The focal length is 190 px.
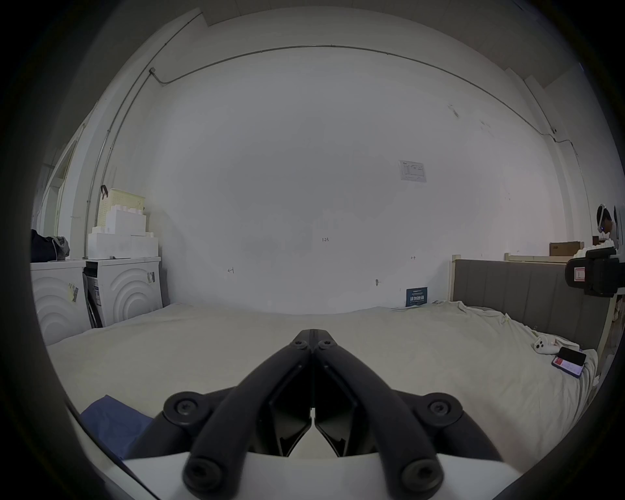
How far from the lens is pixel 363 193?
1.18m

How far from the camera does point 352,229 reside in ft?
3.87

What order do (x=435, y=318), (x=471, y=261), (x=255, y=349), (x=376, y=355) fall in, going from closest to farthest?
(x=376, y=355)
(x=255, y=349)
(x=435, y=318)
(x=471, y=261)

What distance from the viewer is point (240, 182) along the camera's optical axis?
119.4cm

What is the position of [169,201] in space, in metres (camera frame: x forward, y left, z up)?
(1.213, 1.212, 0.412)

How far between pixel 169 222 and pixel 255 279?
2.951 ft

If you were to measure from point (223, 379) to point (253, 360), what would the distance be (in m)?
0.14

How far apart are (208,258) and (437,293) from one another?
1.71 metres

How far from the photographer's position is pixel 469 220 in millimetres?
1161

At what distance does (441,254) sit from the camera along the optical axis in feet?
3.82

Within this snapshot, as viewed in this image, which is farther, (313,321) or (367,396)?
(313,321)

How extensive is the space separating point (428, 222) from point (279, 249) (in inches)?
42.46

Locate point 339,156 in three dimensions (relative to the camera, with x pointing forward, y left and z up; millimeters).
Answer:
(1184, -183, 665)

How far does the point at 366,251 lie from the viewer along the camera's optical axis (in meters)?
1.18

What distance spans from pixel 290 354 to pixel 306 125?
1.49 metres

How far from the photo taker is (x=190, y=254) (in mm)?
1204

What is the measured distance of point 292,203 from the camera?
1.19m

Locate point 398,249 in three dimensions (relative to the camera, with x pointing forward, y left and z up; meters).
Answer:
(1.174, -0.581, 0.006)

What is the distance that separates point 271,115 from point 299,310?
1.49 metres

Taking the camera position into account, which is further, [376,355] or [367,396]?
[376,355]

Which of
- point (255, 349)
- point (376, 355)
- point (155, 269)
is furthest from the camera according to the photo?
point (155, 269)

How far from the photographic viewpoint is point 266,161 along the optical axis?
1191mm

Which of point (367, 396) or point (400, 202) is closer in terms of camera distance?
point (367, 396)
